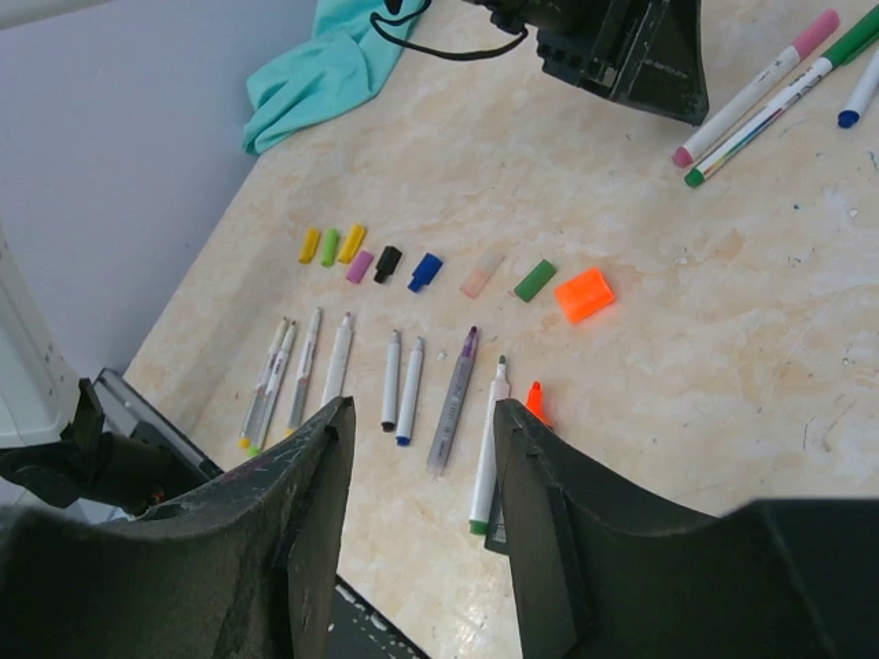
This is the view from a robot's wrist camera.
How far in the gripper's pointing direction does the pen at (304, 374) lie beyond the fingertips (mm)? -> 194 mm.
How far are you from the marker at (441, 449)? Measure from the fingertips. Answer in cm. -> 20.3 cm.
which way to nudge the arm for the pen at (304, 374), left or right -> Left.
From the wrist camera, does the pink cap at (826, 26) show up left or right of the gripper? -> Right.
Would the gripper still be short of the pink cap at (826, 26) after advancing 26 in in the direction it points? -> No.
